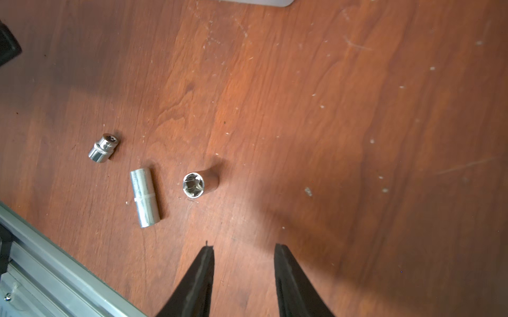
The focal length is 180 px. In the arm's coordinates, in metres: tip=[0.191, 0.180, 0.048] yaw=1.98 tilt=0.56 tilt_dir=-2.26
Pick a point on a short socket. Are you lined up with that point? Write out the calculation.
Short socket: pixel (103, 149)
Where the gripper would land: (262, 228)
Offset right in the image ≈ -0.155 m
Offset up in the image ≈ 0.059 m
Image right, in the arm's axes = (cos(yaw), sin(yaw)) = (cos(1.98), sin(1.98)) = (-0.398, 0.917)
Image up, in the arm's axes = (-sin(yaw), cos(yaw)) = (-0.917, -0.398)
Move = offset right × image right + offset up × image up = -0.155 × (-0.398, 0.917) + 0.059 × (-0.917, -0.398) = (0.008, -0.166) m
Goal = tip + move = (0.191, 0.180) + (0.008, -0.166) = (0.199, 0.014) m
Distance to move = √(0.008² + (-0.166)²) = 0.166 m
Lined up (within 0.02 m)? 0.166 ≥ 0.02, so no
